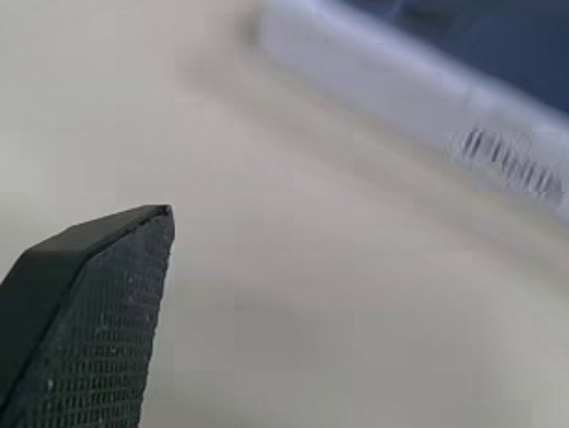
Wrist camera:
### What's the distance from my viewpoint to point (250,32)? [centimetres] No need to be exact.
25 centimetres

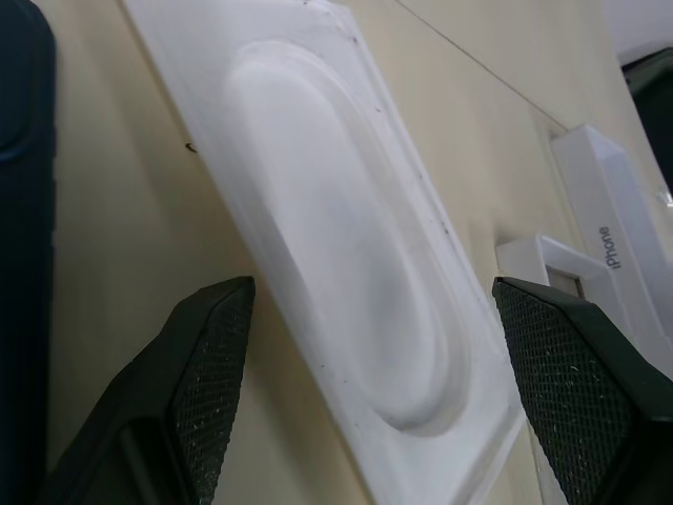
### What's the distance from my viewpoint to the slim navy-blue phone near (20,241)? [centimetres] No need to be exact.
7 centimetres

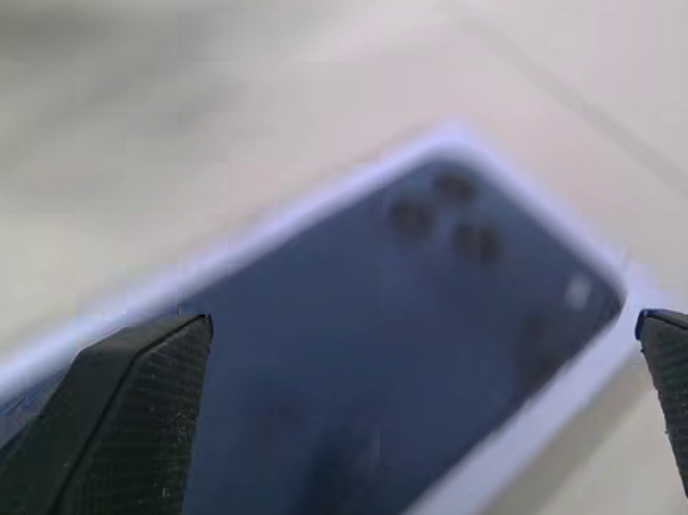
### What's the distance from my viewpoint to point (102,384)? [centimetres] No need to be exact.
7 centimetres

